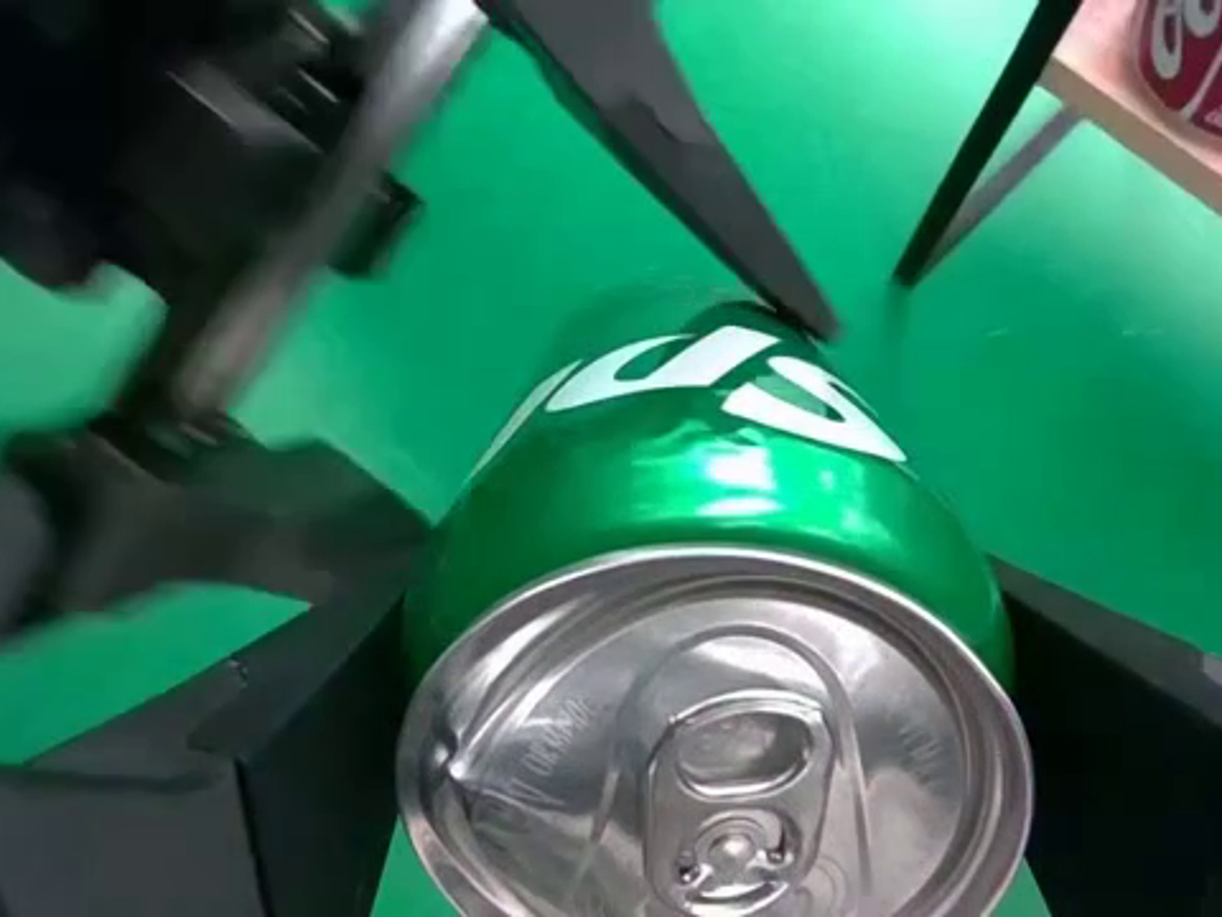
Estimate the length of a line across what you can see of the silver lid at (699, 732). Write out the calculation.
Real span: about 5.6 cm
Edge pixels: (403, 732), (1019, 732)
Apparent span = 1019 - 403 = 616 px
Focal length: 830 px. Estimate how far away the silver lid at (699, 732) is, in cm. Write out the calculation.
Distance = focal length * real span / apparent span = 830 * 5.6 / 616 = 7.5 cm
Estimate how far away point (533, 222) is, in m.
0.403
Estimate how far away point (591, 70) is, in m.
0.123
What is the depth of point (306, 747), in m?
0.067
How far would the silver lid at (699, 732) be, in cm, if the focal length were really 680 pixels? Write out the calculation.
Distance = focal length * real span / apparent span = 680 * 5.6 / 616 = 6.2 cm
